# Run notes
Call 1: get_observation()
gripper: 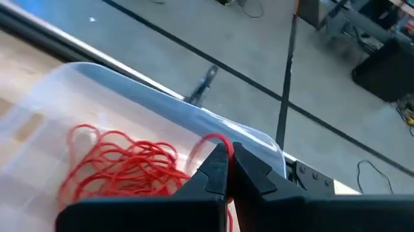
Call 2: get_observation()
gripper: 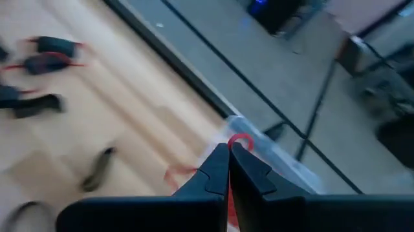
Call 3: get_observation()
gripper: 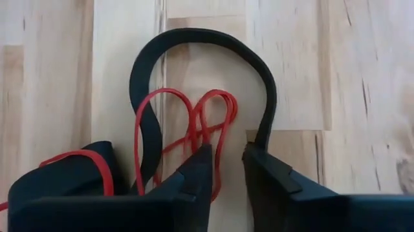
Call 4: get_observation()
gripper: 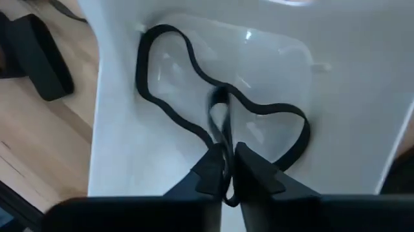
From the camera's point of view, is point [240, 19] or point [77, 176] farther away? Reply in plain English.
Point [77, 176] is further.

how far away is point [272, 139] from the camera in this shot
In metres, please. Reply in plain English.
The depth is 0.17 metres.

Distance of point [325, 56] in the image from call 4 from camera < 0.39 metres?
yes

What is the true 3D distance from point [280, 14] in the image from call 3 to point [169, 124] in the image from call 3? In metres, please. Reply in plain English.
The distance is about 0.08 metres.

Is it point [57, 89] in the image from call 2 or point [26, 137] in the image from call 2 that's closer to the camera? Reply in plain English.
point [26, 137] in the image from call 2

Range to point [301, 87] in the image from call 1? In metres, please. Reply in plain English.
It's 2.07 metres away.

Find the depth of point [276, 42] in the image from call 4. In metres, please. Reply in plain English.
Close to 0.15 metres.

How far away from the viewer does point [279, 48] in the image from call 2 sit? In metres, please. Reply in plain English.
It's 2.52 metres away.

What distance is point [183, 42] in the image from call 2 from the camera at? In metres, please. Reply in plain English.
Close to 1.76 metres.

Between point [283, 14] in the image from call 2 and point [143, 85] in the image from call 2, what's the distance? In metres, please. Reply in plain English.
Around 2.56 metres.

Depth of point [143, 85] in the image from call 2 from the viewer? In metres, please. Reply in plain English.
Depth: 0.35 metres.

